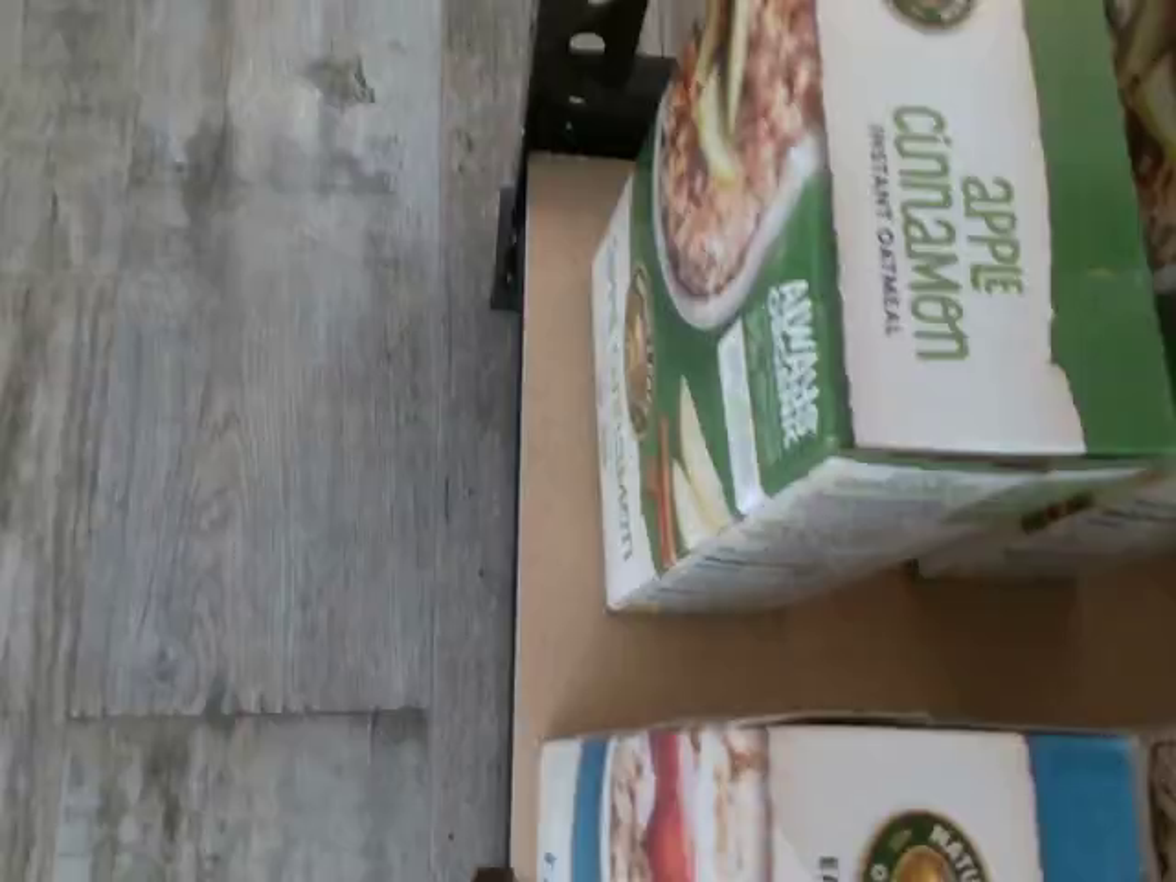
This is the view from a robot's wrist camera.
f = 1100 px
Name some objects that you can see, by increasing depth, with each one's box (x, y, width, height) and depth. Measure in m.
1. blue and white box: [537, 720, 622, 162], 0.162 m
2. green oatmeal box: [594, 0, 582, 608], 0.190 m
3. black metal bracket: [491, 0, 182, 311], 0.386 m

